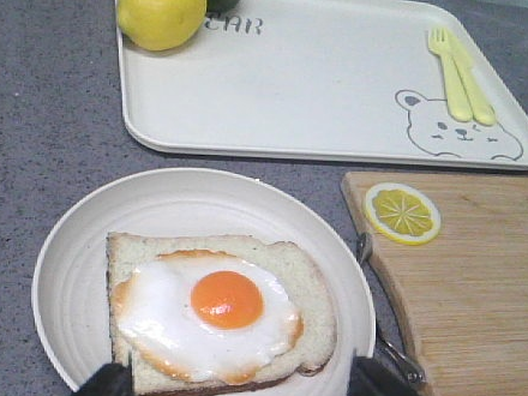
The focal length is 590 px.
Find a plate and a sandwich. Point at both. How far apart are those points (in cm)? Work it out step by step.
Plate: pixel (81, 298), depth ≈ 34.3 cm
Sandwich: pixel (219, 313), depth ≈ 33.0 cm
Difference across the image ≈ 8.1 cm
Depth difference = 34.3 - 33.0 = 1.3 cm
Straight-line distance = √(difference across the image² + depth difference²) = √(8.1² + 1.3²) = 8.2 cm
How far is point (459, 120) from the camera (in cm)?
55.1
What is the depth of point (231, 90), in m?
0.507
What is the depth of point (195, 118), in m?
0.473
